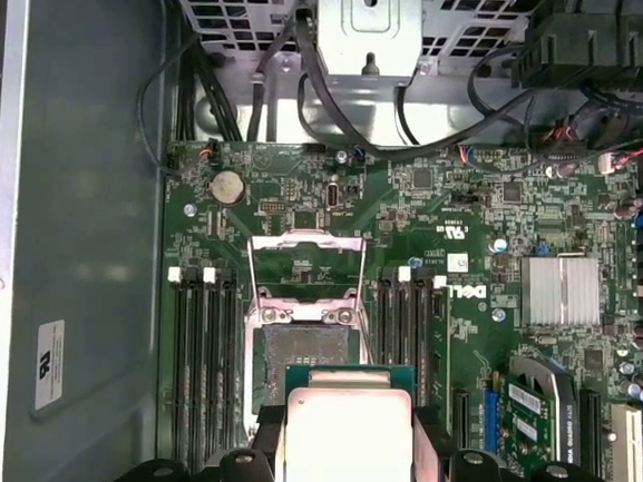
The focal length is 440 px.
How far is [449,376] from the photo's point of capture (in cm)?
26.9

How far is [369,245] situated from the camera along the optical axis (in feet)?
0.914

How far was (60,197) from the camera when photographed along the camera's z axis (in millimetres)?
160

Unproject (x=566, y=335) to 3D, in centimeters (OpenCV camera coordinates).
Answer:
(15.5, 6.0, 27.7)

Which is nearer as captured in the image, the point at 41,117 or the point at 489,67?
the point at 41,117

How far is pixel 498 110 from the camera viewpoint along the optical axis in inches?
10.48

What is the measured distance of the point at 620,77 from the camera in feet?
0.727

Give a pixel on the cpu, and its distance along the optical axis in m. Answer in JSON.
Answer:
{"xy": [347, 438], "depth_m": 0.146}

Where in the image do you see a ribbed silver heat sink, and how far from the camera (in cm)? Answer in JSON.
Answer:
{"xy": [559, 292], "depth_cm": 26.8}

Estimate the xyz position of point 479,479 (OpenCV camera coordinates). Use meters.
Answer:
(0.036, 0.054, 0.099)

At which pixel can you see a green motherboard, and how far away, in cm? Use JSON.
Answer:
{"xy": [459, 225], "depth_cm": 28.0}

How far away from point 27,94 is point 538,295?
0.270 meters

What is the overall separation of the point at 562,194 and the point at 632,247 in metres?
0.057

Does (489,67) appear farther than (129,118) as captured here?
Yes

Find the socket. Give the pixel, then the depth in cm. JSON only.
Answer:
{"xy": [304, 348], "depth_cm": 27.1}

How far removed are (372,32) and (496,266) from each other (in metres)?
0.162

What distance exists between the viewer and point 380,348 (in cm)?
27.1

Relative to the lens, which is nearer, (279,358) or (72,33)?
(72,33)

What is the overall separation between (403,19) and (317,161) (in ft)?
0.337

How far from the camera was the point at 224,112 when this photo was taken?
0.292 metres

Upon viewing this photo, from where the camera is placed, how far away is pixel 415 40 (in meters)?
0.203
